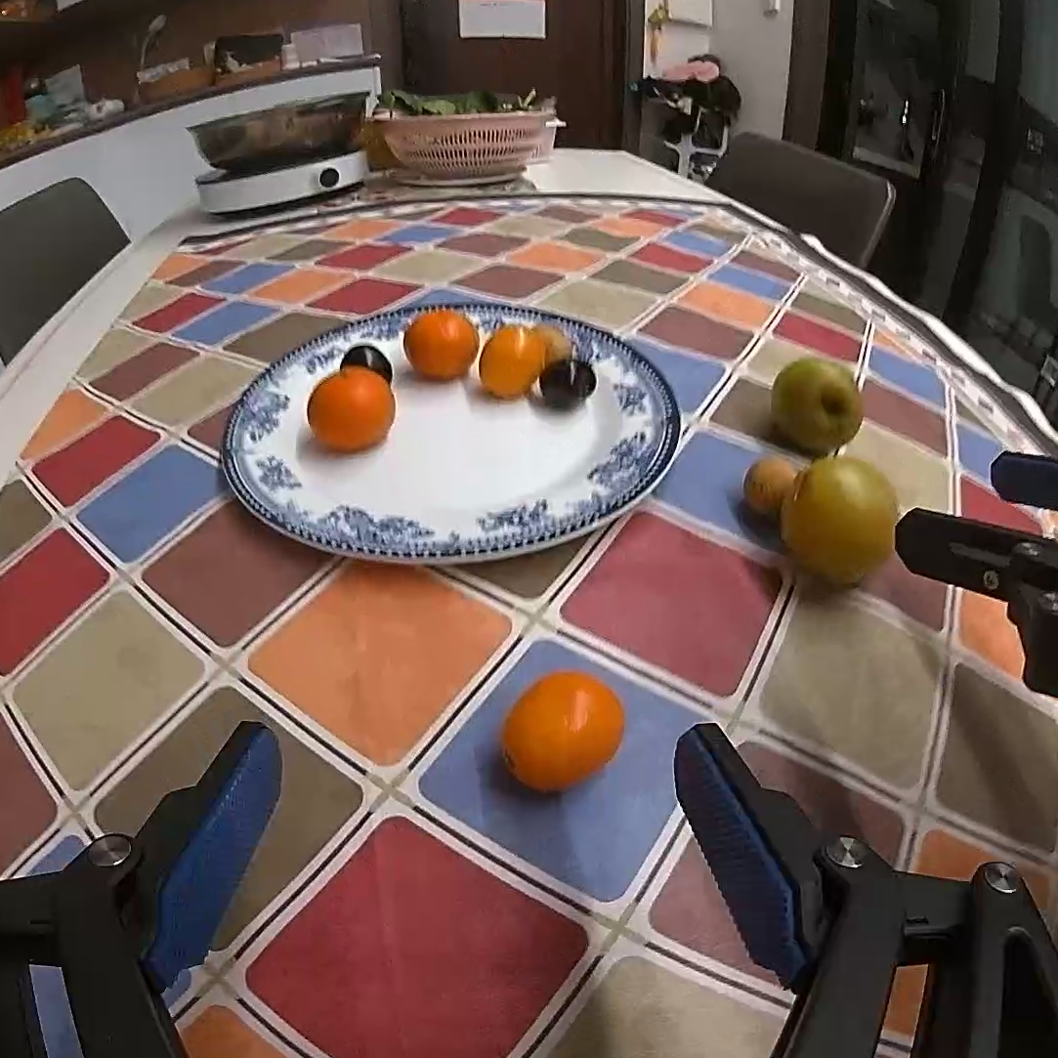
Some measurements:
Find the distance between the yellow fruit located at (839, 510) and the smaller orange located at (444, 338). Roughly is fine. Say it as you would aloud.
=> two hundred five millimetres
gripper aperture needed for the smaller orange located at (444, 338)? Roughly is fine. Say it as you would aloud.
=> thirty-nine millimetres
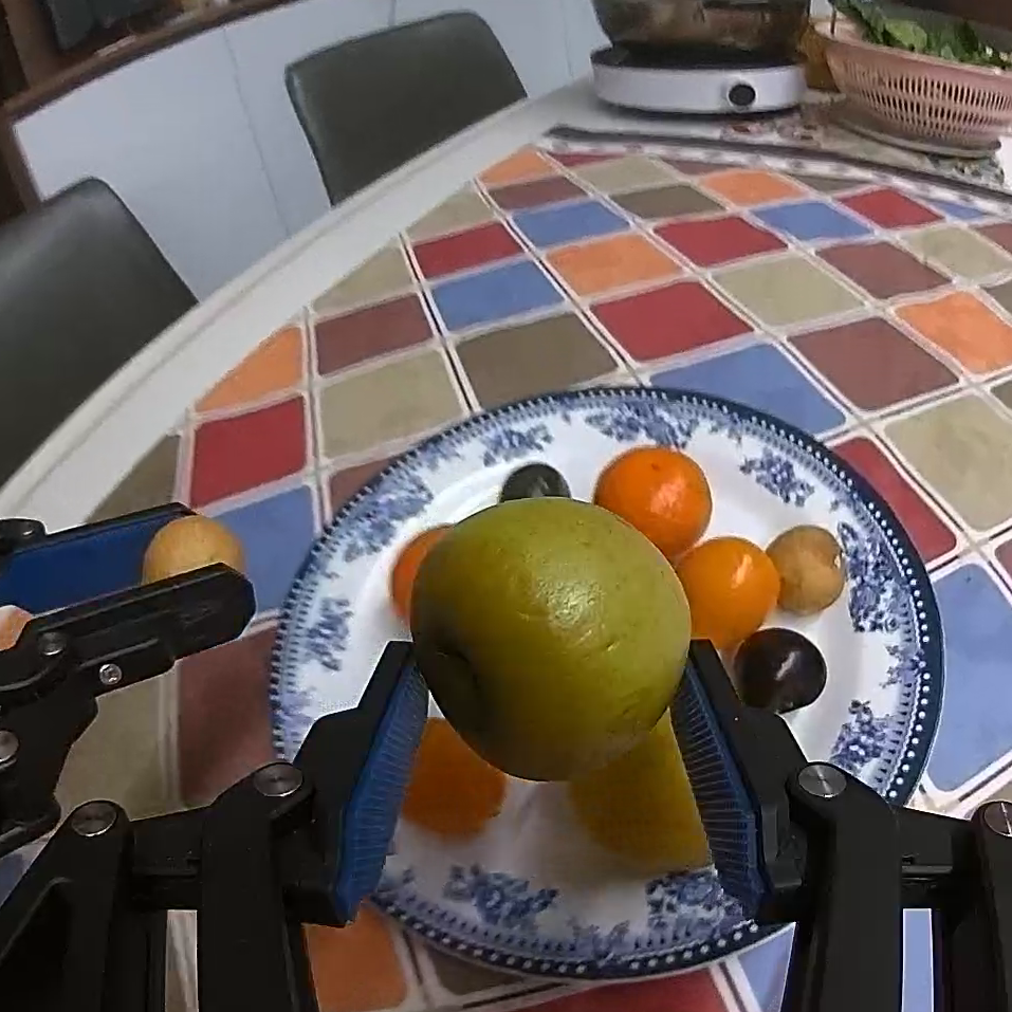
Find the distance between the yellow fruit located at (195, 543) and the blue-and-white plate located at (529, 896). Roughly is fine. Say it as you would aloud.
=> one hundred twenty-three millimetres
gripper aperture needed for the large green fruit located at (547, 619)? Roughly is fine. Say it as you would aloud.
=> forty-six millimetres
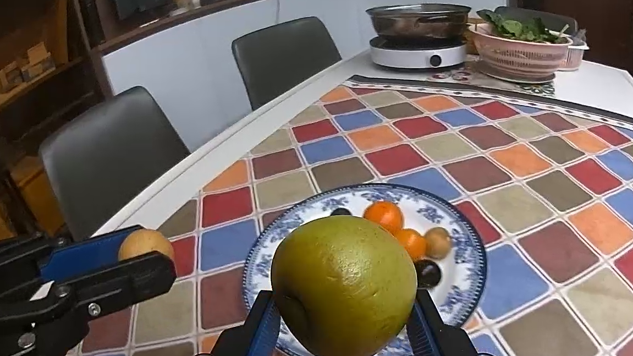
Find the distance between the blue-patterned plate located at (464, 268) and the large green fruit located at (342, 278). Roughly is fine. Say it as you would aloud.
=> two hundred nine millimetres
